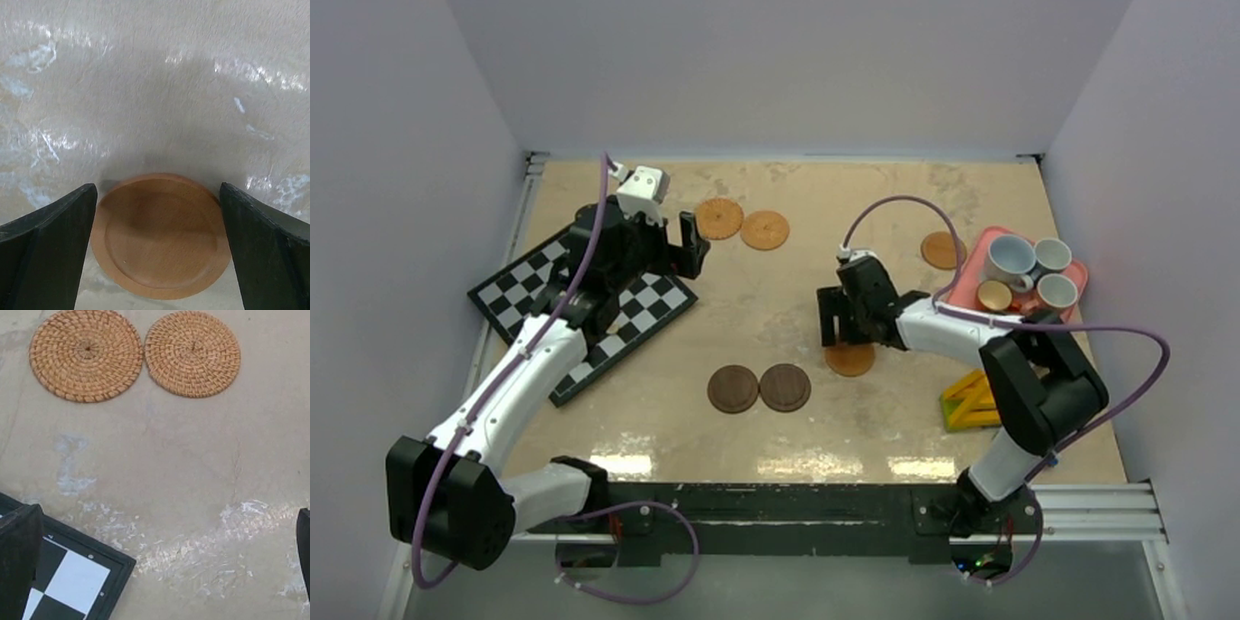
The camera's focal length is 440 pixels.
Q1. Estimate the real-world distance between the point at (18, 361) and the point at (245, 316). Report lengths in mm. Reply in plain English.
A1. About 236 millimetres, straight-line.

Q2. The point at (204, 409) is how far from the camera? Report lengths in mm. Reply in plain English.
A2. Roughly 415 millimetres.

Q3. Estimate how far from the lens the point at (18, 361) is. Report lengths in mm. Reply in plain English.
A3. 418 millimetres, roughly.

Q4. the depth at the point at (247, 518)? Report lengths in mm. Reply in plain English.
A4. About 383 millimetres from the camera.

Q5. does the point at (39, 563) sit further than 100 millimetres away from the lens
Return a boolean.
A5. True

Q6. Kindly provide the distance between the point at (258, 404) and the point at (247, 518). Report lengths in mm. Reply in plain English.
A6. Somewhere around 115 millimetres.

Q7. How far from the camera would you say the point at (258, 404) is? Report lengths in mm. Reply in plain English.
A7. Depth: 421 millimetres.

Q8. How far is the point at (266, 385) from the point at (39, 563)? Report lengths in mm. Reply in plain English.
A8. About 267 millimetres.

